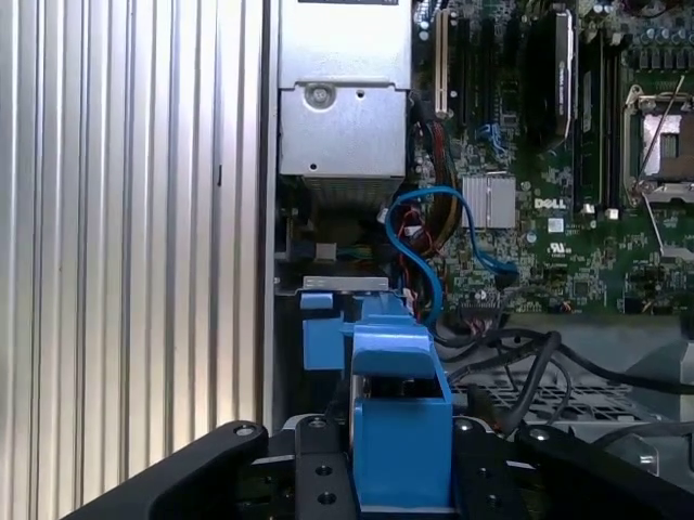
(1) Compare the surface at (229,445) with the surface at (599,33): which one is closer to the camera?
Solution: It's the surface at (229,445).
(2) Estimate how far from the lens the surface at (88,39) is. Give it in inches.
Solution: It's roughly 14.6 inches from the lens.
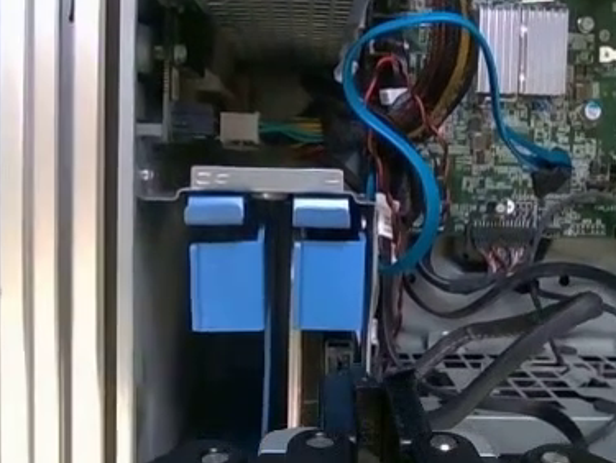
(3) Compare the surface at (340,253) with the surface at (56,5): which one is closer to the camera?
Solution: It's the surface at (340,253).
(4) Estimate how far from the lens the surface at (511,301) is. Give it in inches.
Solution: It's roughly 13.3 inches from the lens.
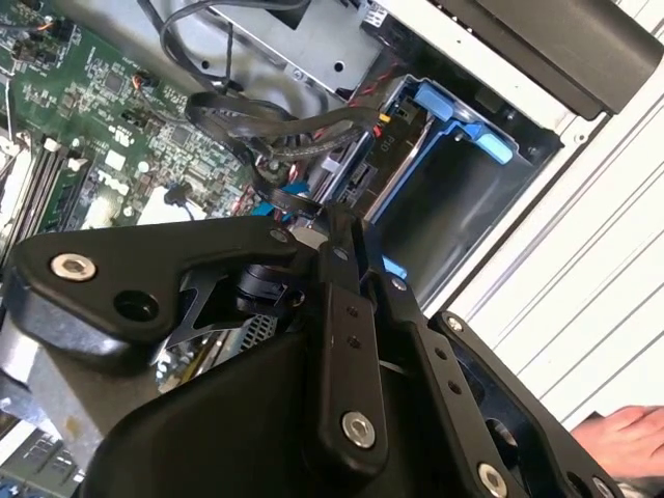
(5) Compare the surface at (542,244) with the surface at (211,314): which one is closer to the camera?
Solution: It's the surface at (211,314).
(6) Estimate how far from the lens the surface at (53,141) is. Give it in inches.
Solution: It's roughly 11.9 inches from the lens.
